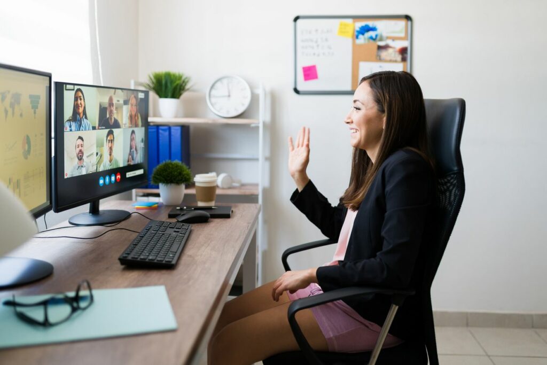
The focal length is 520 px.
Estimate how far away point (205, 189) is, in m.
2.170
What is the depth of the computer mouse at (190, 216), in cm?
182.4
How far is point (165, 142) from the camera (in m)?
2.715
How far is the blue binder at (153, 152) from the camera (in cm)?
271.3
